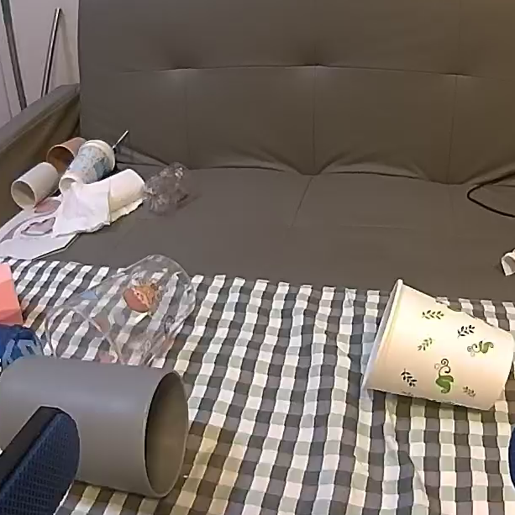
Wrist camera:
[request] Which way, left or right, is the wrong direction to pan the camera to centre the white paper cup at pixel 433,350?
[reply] left
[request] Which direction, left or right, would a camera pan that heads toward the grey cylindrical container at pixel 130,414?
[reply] left
